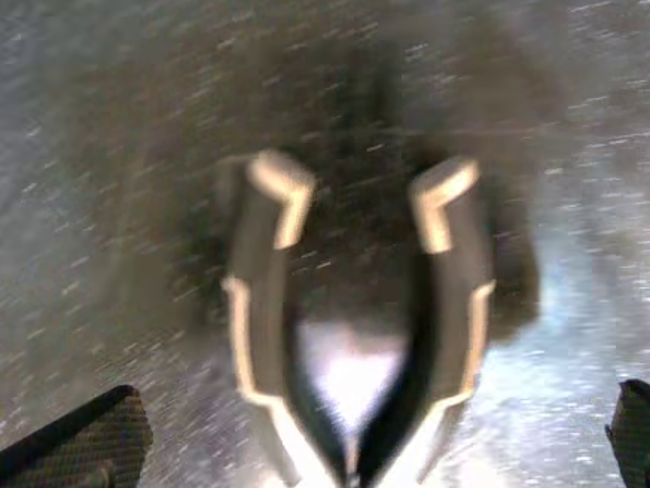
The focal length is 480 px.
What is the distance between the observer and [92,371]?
0.12 meters

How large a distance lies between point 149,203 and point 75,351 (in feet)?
0.14

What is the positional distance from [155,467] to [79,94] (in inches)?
3.64

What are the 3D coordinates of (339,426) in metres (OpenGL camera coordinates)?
(0.004, -0.047, -0.125)

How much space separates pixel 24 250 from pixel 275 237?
0.06 metres

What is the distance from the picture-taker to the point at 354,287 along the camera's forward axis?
0.11m

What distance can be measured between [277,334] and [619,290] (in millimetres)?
84

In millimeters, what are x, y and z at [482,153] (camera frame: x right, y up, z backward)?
(35, 20, -104)

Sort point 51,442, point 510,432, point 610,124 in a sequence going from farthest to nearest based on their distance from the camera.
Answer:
point 510,432
point 610,124
point 51,442

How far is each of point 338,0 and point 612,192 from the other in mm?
75

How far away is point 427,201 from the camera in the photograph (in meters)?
0.09

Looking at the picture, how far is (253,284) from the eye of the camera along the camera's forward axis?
9.8 cm

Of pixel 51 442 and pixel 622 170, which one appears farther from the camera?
pixel 622 170

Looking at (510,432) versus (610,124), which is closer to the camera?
(610,124)

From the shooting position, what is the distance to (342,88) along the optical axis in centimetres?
10.1

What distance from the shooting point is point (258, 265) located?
0.10 m

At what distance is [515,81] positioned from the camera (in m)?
0.10

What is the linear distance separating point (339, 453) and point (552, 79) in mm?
104

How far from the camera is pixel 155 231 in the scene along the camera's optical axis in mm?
111

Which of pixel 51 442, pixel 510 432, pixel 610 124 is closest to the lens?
pixel 51 442

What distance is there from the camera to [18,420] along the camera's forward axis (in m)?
0.12

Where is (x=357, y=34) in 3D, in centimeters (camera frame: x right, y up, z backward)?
(0.7, 4.3, -9.8)

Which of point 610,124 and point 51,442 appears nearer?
point 51,442
